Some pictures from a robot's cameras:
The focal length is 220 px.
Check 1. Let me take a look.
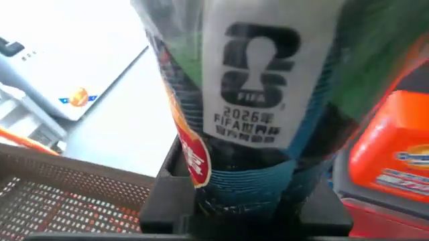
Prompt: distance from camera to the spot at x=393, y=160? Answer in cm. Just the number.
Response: 17.3

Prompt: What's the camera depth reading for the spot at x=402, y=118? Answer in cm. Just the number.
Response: 15.9

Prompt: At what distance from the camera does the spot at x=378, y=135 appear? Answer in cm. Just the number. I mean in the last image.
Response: 17.2

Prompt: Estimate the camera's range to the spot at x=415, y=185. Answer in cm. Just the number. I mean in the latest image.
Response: 17.9

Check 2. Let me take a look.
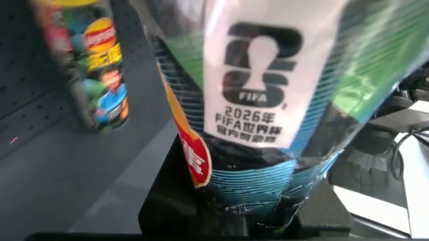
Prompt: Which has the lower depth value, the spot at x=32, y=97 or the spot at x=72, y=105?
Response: spot at x=32, y=97

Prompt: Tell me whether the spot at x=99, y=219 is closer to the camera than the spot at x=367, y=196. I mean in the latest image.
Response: Yes

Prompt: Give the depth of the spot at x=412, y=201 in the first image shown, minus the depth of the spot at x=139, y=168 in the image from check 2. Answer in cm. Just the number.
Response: -12.6

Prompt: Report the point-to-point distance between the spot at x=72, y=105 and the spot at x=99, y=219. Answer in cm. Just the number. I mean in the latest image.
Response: 19.3

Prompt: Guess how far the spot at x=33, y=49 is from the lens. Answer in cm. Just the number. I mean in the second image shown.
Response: 27.2

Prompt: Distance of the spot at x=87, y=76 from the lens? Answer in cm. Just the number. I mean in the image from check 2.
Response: 27.2

